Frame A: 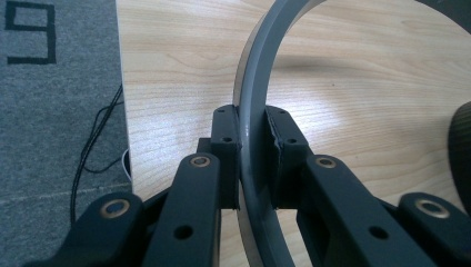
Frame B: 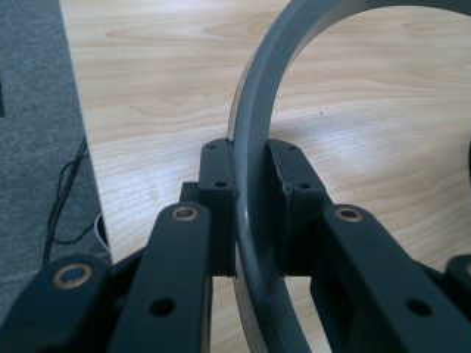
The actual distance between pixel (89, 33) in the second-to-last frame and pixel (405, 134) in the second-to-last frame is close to 36.4 inches.
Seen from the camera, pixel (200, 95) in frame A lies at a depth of 7.1 inches.
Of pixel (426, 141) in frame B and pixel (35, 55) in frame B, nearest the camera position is pixel (426, 141) in frame B.
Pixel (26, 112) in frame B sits 31.7 inches from the camera.
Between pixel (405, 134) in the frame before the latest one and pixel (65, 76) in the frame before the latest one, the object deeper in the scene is pixel (65, 76) in the frame before the latest one.
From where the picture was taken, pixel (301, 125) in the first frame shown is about 8.0 inches away.
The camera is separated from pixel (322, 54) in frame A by 9.2 inches.
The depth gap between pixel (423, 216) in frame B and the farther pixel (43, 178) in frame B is 19.9 inches.
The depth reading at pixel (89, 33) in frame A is 31.3 inches.
